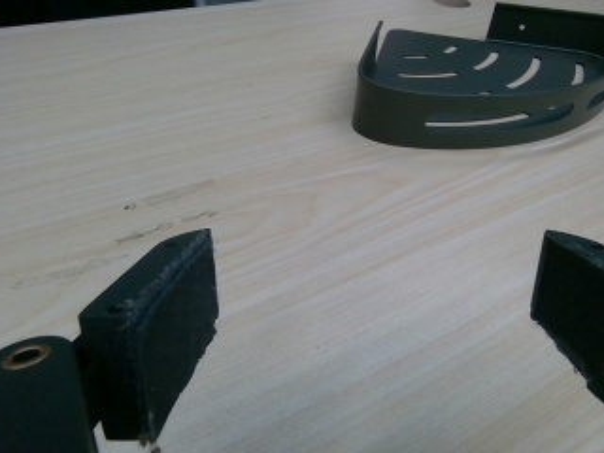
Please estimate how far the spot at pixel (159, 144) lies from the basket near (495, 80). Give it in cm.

roughly 28.6 cm

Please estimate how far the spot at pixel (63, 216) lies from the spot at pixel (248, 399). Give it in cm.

roughly 15.1 cm

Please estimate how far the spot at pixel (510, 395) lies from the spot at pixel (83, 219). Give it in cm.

roughly 22.8 cm

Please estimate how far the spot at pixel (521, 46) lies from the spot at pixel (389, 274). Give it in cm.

roughly 34.4 cm

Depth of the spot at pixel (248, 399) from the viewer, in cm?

roughly 16.2 cm

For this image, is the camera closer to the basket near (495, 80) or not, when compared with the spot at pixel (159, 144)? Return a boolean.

false

